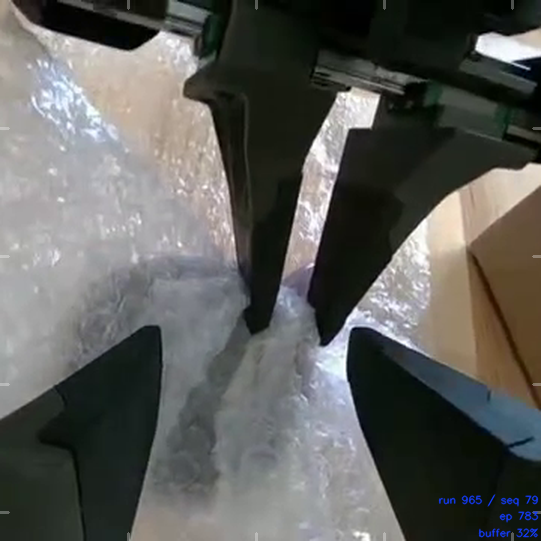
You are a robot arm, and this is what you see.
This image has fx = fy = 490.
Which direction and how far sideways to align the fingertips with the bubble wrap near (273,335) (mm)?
5 millimetres to the right to line up with the bubble wrap near (273,335).

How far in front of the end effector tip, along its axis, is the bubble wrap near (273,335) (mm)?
Something like 38 millimetres.

